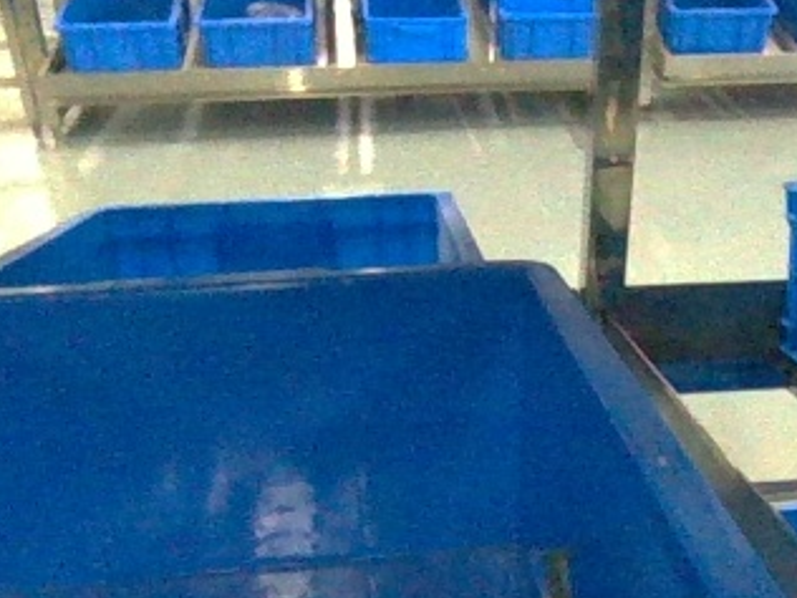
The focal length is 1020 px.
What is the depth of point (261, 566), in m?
0.56
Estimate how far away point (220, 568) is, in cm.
55.9
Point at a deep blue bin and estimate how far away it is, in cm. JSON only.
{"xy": [366, 230], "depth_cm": 90.7}
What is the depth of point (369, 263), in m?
0.91
